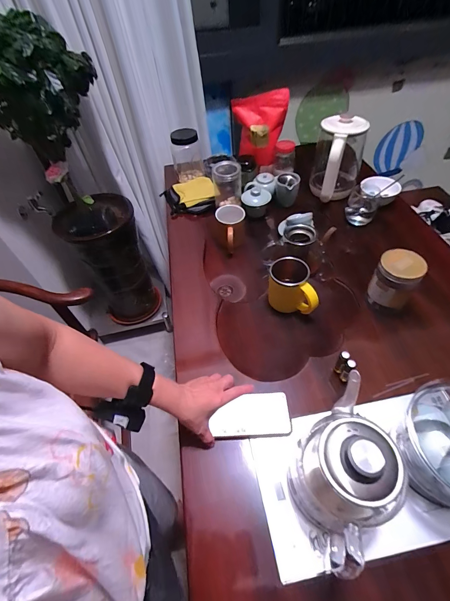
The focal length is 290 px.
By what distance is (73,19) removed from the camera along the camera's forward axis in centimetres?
84.9

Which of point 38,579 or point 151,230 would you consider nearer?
point 38,579

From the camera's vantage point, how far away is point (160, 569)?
1.161ft

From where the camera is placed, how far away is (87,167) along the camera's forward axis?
117.1cm

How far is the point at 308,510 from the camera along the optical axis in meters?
0.42

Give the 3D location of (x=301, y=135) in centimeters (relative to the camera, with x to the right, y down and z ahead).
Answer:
(37.0, -80.0, 141.1)

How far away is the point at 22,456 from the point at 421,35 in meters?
1.77

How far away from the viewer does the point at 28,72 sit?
66.6 cm

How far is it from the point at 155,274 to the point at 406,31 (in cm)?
151.3

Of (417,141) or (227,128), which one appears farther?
(417,141)

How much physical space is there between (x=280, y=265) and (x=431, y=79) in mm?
1361

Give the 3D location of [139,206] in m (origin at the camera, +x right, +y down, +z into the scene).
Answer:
(-0.398, -0.434, 1.348)

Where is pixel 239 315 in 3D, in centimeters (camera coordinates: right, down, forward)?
(3.6, 3.5, 70.3)

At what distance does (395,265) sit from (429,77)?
4.185 ft

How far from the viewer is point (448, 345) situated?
0.61 meters

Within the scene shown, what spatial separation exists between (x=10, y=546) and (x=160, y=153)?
1304mm

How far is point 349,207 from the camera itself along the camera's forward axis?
835 mm

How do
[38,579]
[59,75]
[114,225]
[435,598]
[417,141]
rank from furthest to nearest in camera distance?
[417,141], [114,225], [59,75], [435,598], [38,579]

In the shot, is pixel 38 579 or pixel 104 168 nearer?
pixel 38 579

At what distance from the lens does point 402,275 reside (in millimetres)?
584

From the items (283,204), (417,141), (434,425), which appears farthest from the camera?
(417,141)

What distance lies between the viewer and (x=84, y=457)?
21.9cm

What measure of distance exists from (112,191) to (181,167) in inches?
13.42
